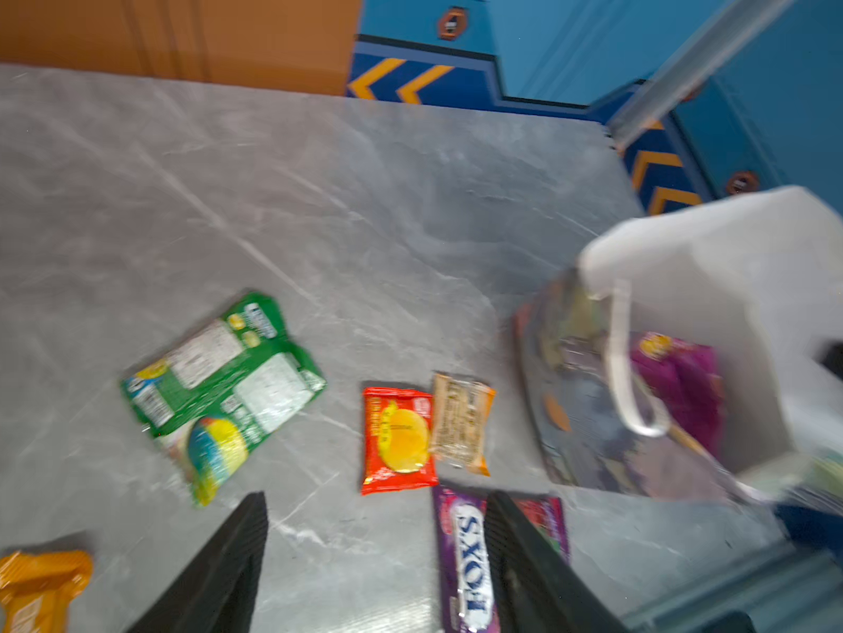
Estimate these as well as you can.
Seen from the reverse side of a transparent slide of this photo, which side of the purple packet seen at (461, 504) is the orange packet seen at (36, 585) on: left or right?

right

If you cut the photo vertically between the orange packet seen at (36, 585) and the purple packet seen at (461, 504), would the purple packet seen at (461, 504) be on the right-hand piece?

yes

